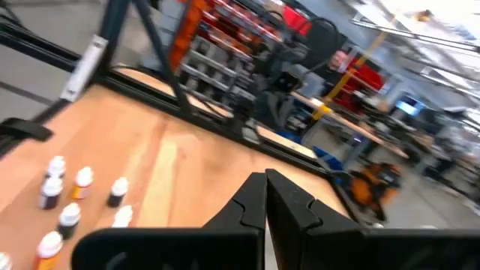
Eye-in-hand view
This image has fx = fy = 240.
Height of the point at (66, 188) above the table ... 0.0cm
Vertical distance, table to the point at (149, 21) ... 18.3cm
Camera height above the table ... 30.6cm
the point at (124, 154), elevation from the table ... 0.0cm
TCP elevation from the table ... 25.1cm
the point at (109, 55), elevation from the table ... 7.5cm
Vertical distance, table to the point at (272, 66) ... 23.7cm
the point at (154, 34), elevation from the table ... 16.4cm
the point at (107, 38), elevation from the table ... 11.0cm
